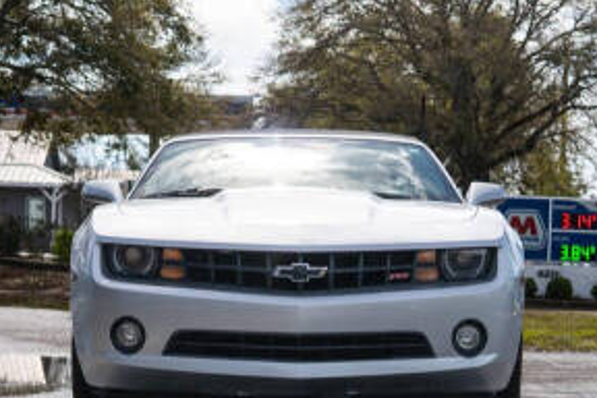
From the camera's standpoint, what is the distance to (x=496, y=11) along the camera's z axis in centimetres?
4144

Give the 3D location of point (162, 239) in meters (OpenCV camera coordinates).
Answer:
(-0.63, 0.19, 6.59)

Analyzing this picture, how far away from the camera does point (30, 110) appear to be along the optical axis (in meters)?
29.9

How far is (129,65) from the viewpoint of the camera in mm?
26804

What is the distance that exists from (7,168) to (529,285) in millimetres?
25543

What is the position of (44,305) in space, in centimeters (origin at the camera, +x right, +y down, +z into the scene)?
(-397, 167, 2200)

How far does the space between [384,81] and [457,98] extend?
230 centimetres

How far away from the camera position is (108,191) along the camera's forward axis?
771 cm

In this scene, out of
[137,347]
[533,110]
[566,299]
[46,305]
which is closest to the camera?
[137,347]

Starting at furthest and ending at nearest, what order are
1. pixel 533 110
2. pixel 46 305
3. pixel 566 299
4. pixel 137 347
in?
pixel 533 110, pixel 566 299, pixel 46 305, pixel 137 347

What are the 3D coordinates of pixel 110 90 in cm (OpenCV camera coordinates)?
(-363, -210, 2753)

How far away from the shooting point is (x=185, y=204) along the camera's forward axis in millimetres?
7219

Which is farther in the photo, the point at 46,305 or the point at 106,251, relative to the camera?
the point at 46,305

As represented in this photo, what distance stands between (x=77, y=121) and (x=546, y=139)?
63.3 ft

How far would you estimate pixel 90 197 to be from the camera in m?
7.84

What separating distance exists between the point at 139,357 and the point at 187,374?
0.78 ft

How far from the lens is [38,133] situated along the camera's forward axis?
3098 cm

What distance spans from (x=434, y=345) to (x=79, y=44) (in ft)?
70.4

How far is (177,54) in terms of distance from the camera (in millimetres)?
29065

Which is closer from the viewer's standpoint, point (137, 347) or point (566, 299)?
point (137, 347)

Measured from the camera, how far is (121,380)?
661 centimetres

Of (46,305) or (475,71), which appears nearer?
(46,305)

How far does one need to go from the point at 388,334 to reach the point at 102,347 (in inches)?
52.8
